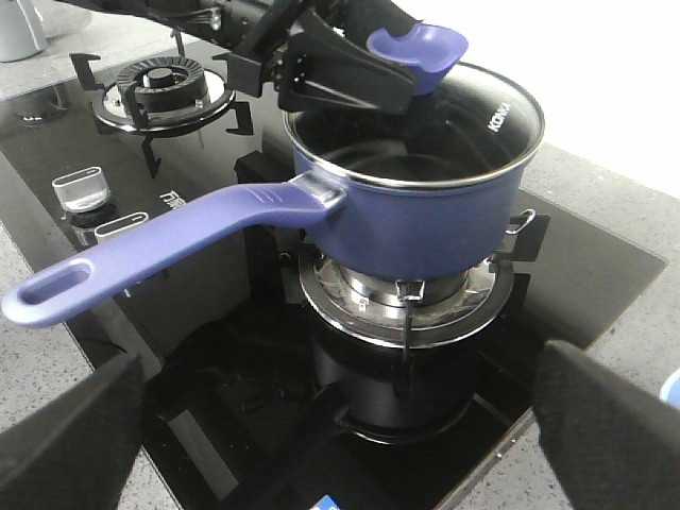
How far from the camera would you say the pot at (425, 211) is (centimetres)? 30.2 cm or so.
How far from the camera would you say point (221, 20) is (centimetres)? 31.8 cm or so.
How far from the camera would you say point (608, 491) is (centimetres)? 9.0 cm or so.
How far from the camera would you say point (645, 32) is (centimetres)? 47.0 cm or so.
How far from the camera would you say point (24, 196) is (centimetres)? 53.7 cm or so.
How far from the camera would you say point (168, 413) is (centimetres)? 35.0 cm or so.
